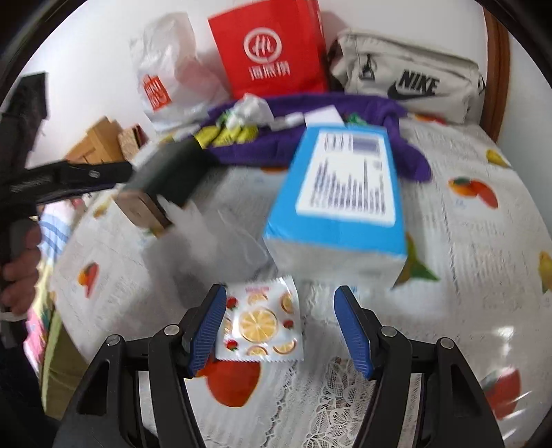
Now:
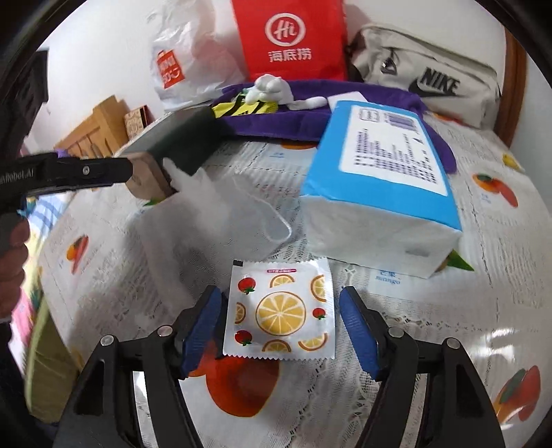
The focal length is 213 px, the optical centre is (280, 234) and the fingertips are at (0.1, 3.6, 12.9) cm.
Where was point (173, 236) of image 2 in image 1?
[172, 263]
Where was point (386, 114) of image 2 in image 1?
[351, 139]
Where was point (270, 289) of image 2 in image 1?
[249, 306]
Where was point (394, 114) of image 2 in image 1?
[360, 137]
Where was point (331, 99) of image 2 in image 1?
[307, 117]
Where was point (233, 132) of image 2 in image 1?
[218, 161]
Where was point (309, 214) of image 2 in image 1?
[273, 249]
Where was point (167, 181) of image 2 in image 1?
[163, 214]
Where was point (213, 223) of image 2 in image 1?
[204, 252]
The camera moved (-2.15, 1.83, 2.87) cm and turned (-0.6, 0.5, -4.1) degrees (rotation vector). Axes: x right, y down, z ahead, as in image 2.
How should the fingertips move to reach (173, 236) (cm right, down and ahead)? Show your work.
Match in image 1: (172, 263)
Lens distortion: too large to triangulate
Depth ≈ 14.8 cm
Right of the camera ≈ -8.2 cm
Down from the camera ≈ 0.2 cm
From the fingertips = (right, down, depth) - fingertips = (-8.2, 0.2, 14.8) - (0.1, 3.6, 12.9) = (-8.3, -3.4, 1.9) cm
Between the fingers? no
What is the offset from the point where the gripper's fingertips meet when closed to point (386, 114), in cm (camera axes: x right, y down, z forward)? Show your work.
Match in image 1: (351, 139)
Lens distortion: too large to triangulate
Depth ≈ 14.8 cm
Right of the camera ≈ 9.3 cm
Down from the camera ≈ -10.5 cm
From the fingertips = (right, down, depth) - fingertips = (9.3, -10.5, 14.8) - (0.1, 3.6, 12.9) = (9.2, -14.1, 1.9) cm
Between the fingers? no
